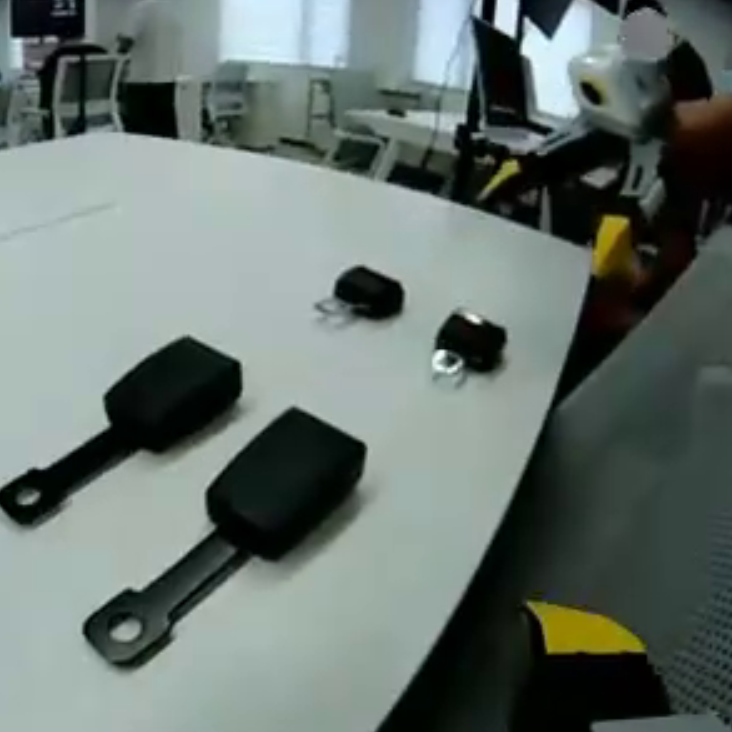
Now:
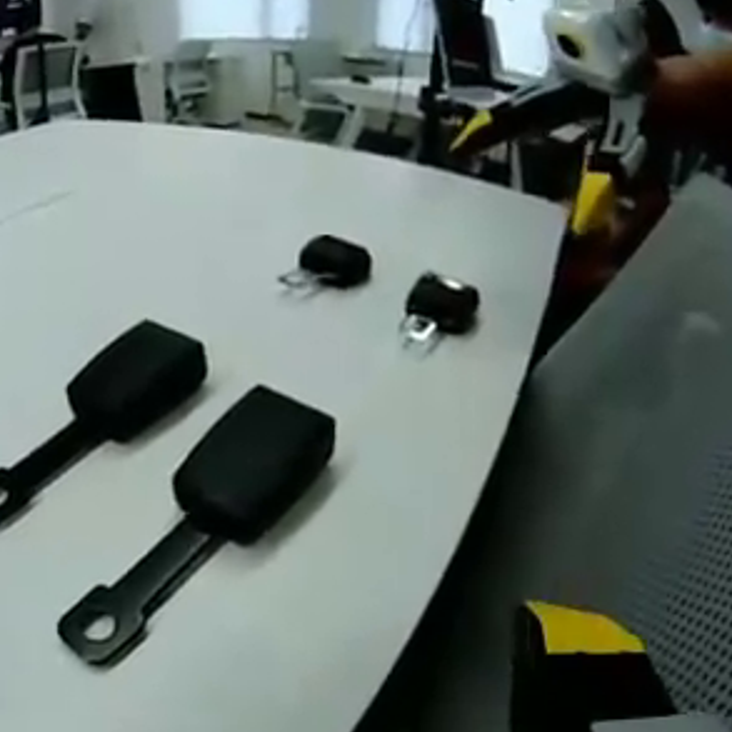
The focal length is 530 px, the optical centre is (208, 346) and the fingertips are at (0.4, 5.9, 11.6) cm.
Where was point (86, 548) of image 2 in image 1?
[115, 552]
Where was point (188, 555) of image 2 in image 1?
[216, 566]
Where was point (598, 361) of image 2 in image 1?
[618, 407]
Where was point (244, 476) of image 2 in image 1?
[275, 494]
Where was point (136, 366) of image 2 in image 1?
[173, 380]
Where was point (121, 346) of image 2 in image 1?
[159, 359]
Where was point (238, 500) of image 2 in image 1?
[267, 517]
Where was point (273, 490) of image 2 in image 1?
[302, 509]
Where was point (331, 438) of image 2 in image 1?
[360, 463]
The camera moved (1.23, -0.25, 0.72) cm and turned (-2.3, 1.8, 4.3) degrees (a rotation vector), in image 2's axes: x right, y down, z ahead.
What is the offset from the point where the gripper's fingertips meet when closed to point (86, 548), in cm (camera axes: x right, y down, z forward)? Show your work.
Match in image 1: (115, 552)
Lens distortion: too large to triangulate
Estimated depth ≈ 22.7 cm
Right of the camera ≈ -5.6 cm
Down from the camera ≈ 9.3 cm
Offset = (right, down, depth) - fingertips = (-5.6, 9.3, 22.7) - (0.4, 5.9, 11.6) = (-6.0, 3.4, 11.1) cm
Between the fingers? no
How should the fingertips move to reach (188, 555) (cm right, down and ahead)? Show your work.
Match in image 1: (216, 566)
Lens distortion: too large to triangulate
Estimated depth ≈ 22.0 cm
Right of the camera ≈ -0.9 cm
Down from the camera ≈ 9.2 cm
Offset = (right, down, depth) - fingertips = (-0.9, 9.2, 22.0) - (0.4, 5.9, 11.6) = (-1.3, 3.3, 10.4) cm
Between the fingers? no
